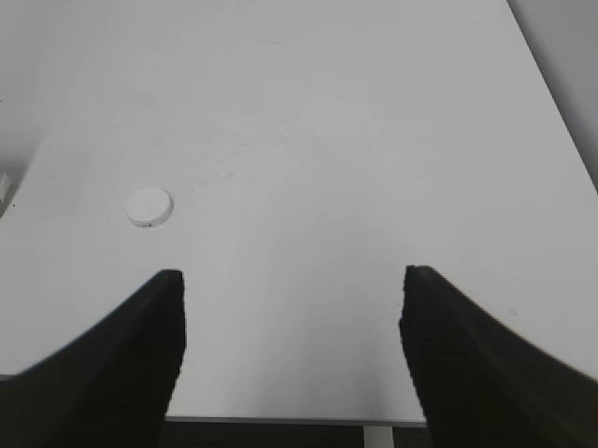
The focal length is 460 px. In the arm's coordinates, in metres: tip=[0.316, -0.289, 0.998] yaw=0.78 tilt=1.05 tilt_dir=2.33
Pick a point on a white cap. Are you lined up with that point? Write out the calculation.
White cap: at (150, 204)
Where the gripper would land if lowered vertically: (281, 444)
Gap right in the image ~ -0.118 m
Gap up in the image ~ 0.192 m
Image right, in the arm's axes = (cos(yaw), sin(yaw)) = (cos(0.78), sin(0.78)) = (0.711, 0.703)
Image up, in the arm's axes = (-sin(yaw), cos(yaw)) = (-0.703, 0.711)
Move = gap right * image right + gap up * image up = -0.118 * (0.711, 0.703) + 0.192 * (-0.703, 0.711) = (-0.219, 0.054) m
New position = tip + move = (0.316, -0.289) + (-0.219, 0.054) = (0.097, -0.235) m
Length of the move = sqrt((-0.219)**2 + 0.054**2) = 0.226 m
Lined up (within 0.02 m)? 0.226 >= 0.02, so no
